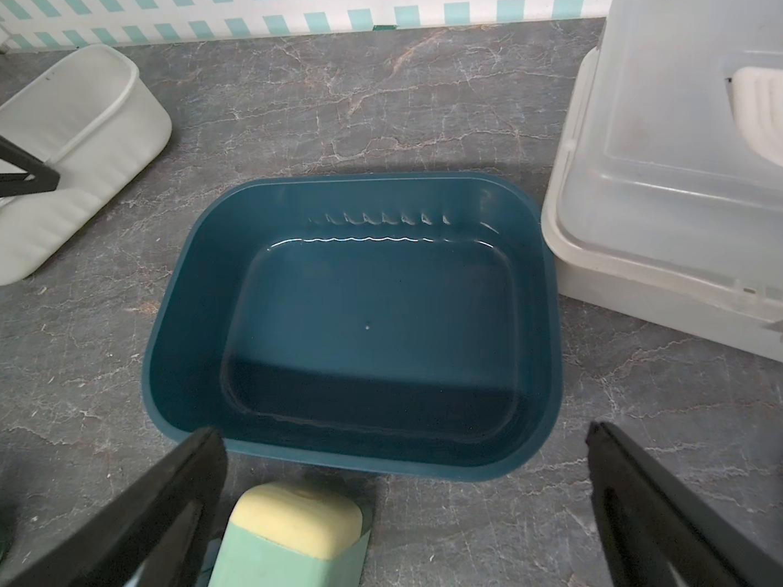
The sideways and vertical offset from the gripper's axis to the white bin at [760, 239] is 14.7 cm to the right and 2.2 cm up.
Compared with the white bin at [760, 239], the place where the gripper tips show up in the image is lower.
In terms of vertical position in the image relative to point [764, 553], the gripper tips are further up.
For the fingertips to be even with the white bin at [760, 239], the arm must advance 7.6 cm.
